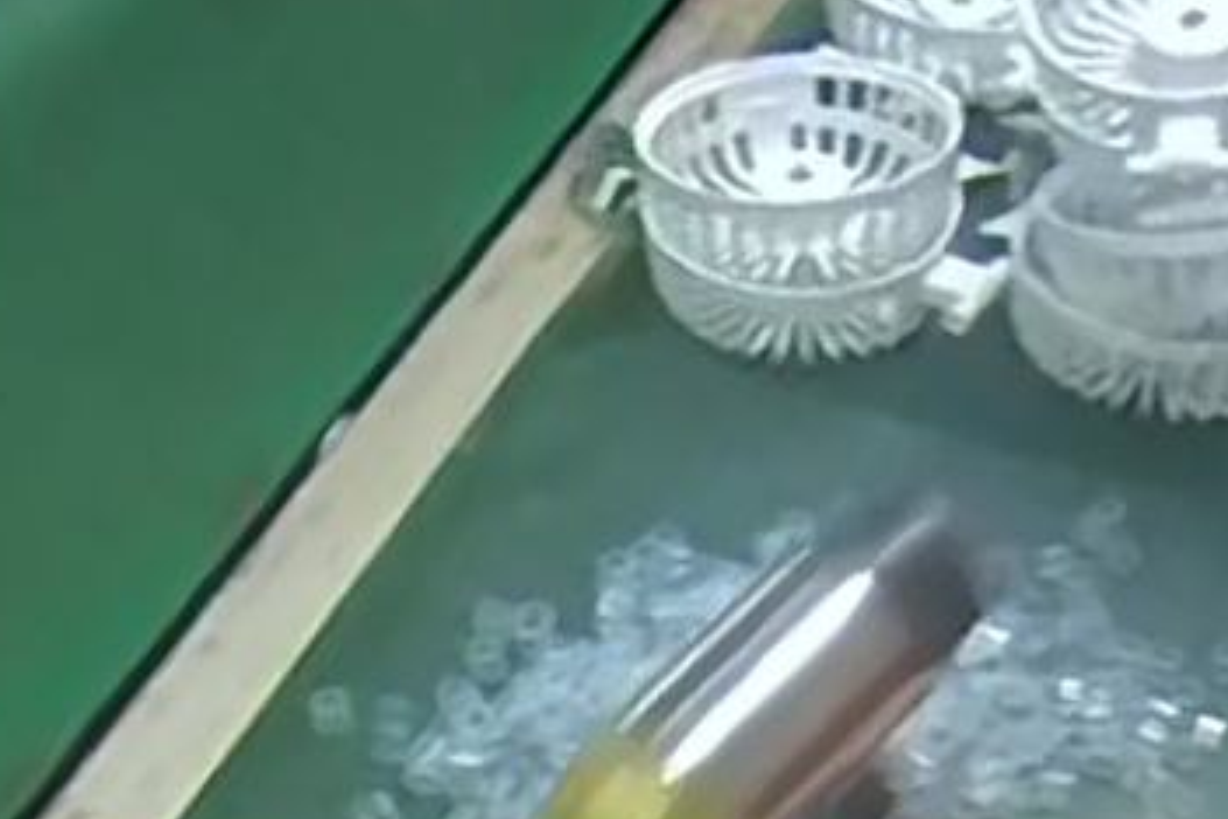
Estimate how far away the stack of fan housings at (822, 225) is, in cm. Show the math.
Endpoints: (594, 204), (966, 204)
Physical size ≈ 10.6 cm
Size in pixels = 966 - 594 = 372 px
Focal length ≈ 2140 px
Distance from the camera = focal length * physical size / size in pixels = 2140 * 10.6 / 372 = 61.0 cm
